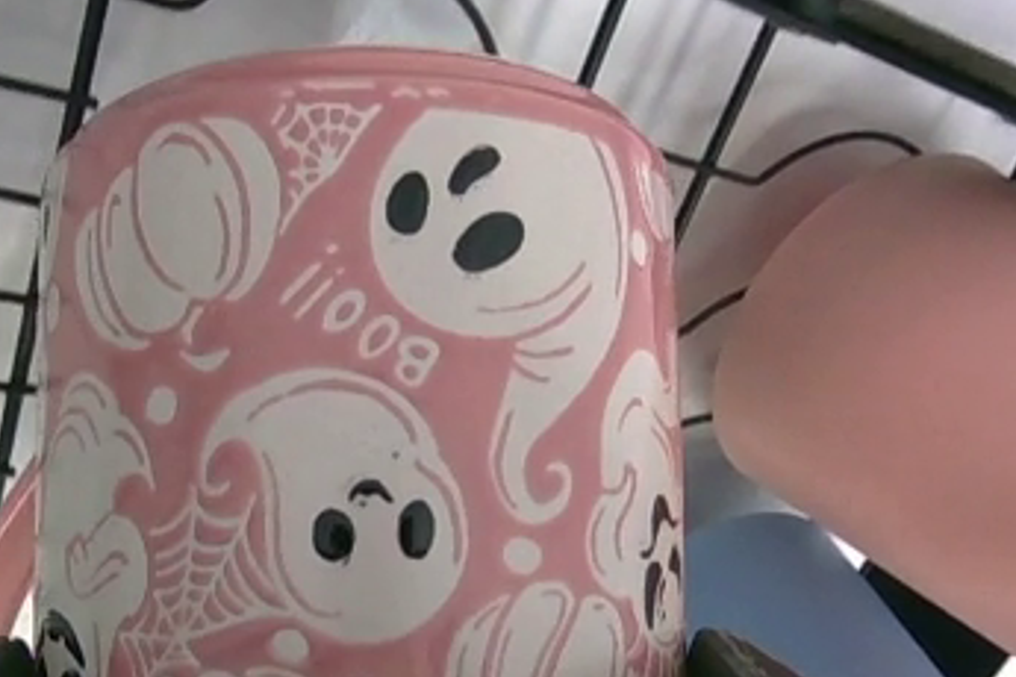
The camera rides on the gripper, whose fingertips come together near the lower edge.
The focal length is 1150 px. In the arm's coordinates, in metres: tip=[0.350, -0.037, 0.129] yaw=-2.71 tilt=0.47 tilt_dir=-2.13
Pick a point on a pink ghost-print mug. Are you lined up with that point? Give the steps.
Pink ghost-print mug: at (343, 528)
Going straight down, the gripper lands at: (355, 661)
Gap right in the picture: about -0.010 m
Gap up in the picture: about 0.040 m
Picture right, in the arm's axes = (cos(yaw), sin(yaw)) = (cos(-2.71), sin(-2.71)) = (-0.908, -0.418)
Picture up, in the arm's axes = (-sin(yaw), cos(yaw)) = (0.418, -0.908)
Move = gap right * picture right + gap up * picture up = -0.010 * (-0.908, -0.418) + 0.040 * (0.418, -0.908) = (0.026, -0.032) m
Target = tip + move = (0.350, -0.037) + (0.026, -0.032) = (0.376, -0.069) m
Length of the move = sqrt(0.026^2 + (-0.032)^2) = 0.041 m
Lined up (within 0.02 m)? 0.041 >= 0.02, so no
